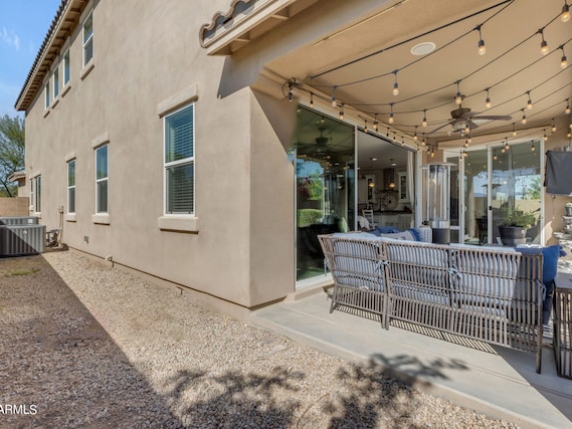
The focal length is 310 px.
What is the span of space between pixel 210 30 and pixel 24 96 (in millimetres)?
14258

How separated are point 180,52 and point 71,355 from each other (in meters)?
4.13

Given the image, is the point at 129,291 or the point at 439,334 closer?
the point at 439,334

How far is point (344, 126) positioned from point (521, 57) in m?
2.47

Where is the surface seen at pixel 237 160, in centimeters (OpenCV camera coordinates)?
(-57, -64, 369)

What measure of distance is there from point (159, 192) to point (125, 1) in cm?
403

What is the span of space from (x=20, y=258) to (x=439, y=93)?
1051cm

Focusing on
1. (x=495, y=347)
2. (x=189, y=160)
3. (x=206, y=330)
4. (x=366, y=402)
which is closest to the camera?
(x=366, y=402)

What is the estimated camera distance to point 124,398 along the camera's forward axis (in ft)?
7.43

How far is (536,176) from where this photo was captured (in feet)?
23.0

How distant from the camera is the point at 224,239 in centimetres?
389

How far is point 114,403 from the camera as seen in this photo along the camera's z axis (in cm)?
221

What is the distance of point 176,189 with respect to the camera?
4.85m

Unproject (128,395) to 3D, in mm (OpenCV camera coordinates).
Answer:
(-1158, 1328, 2301)

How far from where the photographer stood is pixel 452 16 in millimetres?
2537

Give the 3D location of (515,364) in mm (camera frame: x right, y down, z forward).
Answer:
(1791, 1170, 2444)

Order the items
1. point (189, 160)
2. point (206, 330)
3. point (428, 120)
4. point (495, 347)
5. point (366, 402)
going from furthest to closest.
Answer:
point (428, 120), point (189, 160), point (206, 330), point (495, 347), point (366, 402)

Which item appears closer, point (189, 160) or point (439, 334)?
point (439, 334)

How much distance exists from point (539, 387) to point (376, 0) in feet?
10.0

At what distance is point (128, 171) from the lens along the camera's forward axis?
603 cm

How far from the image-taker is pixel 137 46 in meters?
5.68

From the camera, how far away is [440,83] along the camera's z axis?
185 inches

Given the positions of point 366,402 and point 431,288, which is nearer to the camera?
point 366,402
